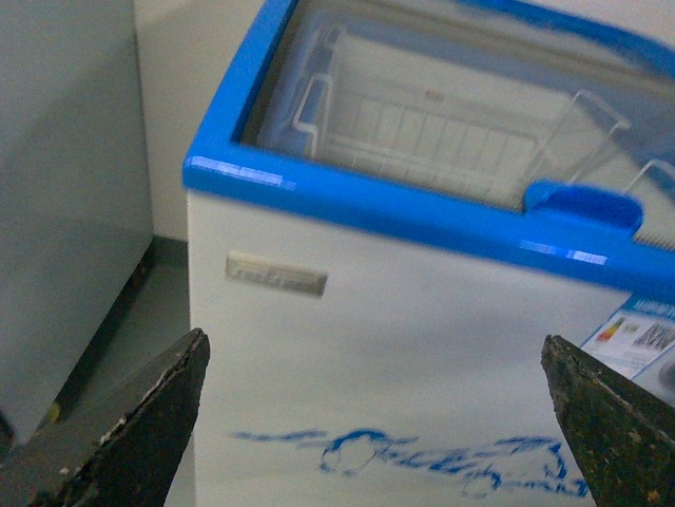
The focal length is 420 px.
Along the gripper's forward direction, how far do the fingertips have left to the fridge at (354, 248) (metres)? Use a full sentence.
Projected onto the approach axis, the distance from the fingertips to the fridge at (354, 248) comes to 0.166 meters.
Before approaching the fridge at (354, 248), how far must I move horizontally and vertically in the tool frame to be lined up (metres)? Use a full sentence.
It's 0.003 meters right and 0.063 meters down in the gripper's frame.
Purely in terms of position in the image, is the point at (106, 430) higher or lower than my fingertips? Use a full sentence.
In the image, the point at (106, 430) appears lower than the fingertips.
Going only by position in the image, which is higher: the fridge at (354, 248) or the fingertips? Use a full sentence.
The fridge at (354, 248) is higher in the image.
